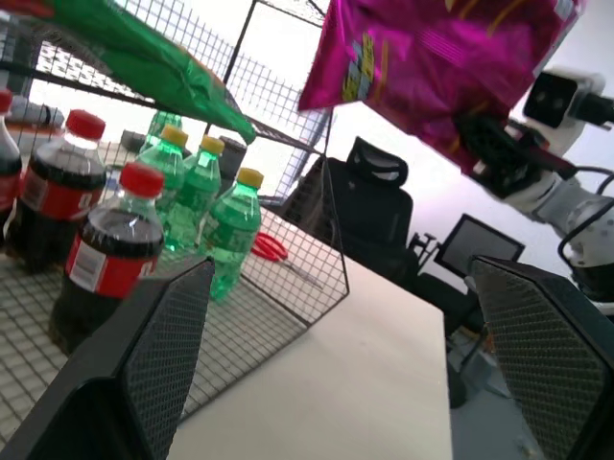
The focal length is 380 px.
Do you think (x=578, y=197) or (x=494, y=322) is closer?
(x=494, y=322)

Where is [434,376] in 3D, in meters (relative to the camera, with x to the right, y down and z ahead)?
(0.186, 0.207, 0.539)

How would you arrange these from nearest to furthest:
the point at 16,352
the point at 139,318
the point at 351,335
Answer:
the point at 139,318 → the point at 16,352 → the point at 351,335

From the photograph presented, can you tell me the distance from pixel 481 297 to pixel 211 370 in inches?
11.81

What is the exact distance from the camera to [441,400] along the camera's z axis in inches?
19.12

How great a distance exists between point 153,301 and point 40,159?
0.317 m

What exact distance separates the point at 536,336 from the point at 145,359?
0.073m

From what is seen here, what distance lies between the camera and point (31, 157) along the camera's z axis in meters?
0.314

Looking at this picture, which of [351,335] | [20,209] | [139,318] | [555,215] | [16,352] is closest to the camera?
[139,318]

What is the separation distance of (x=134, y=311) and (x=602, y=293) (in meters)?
0.459

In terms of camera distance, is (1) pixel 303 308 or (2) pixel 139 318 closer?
(2) pixel 139 318

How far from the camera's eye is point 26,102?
0.574 m

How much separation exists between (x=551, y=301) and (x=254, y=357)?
353mm

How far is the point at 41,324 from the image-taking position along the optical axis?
0.302 meters

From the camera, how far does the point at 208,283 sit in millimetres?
99

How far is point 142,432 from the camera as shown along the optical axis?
6.2 centimetres

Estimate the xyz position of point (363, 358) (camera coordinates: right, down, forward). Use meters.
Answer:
(0.075, 0.165, 0.490)

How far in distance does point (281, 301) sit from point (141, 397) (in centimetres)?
46.4

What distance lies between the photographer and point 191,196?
1.555 feet

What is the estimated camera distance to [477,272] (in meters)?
0.101

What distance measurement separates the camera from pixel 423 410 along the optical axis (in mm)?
445

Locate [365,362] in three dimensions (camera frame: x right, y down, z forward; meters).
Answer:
(0.077, 0.167, 0.483)

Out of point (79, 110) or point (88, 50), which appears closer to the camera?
point (88, 50)
